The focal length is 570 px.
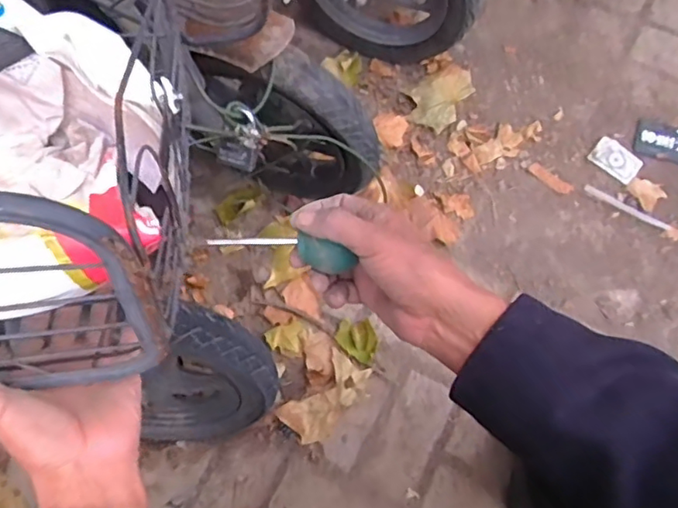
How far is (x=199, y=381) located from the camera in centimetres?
75.3

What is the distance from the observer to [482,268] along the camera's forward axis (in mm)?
988

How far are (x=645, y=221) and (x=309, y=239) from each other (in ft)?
2.733

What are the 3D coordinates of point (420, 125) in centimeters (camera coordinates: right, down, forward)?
(14.9, -23.6, 104.4)

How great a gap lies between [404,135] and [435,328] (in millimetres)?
724

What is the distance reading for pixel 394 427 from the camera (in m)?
0.900

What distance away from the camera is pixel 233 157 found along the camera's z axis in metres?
0.698

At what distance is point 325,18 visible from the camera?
1.082 metres

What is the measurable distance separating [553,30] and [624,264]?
0.501 m

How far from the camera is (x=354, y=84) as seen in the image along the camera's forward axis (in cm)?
108.6

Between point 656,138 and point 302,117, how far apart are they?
696 millimetres

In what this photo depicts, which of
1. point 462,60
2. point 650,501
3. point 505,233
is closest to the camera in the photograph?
point 650,501

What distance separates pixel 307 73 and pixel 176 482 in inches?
25.12

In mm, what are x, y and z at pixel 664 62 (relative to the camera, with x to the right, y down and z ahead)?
(633, -373, 1111)

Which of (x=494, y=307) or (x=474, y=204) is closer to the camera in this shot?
(x=494, y=307)

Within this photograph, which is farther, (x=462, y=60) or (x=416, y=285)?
(x=462, y=60)

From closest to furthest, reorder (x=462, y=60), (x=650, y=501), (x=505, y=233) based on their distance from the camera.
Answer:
(x=650, y=501) < (x=505, y=233) < (x=462, y=60)

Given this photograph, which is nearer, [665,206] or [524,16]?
[665,206]

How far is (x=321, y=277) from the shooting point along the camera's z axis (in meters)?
0.417

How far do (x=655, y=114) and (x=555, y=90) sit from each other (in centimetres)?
19.7

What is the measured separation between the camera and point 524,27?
1.143 m

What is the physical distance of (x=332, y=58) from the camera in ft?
3.588

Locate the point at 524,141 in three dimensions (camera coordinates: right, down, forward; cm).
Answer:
(34.2, -20.8, 105.3)
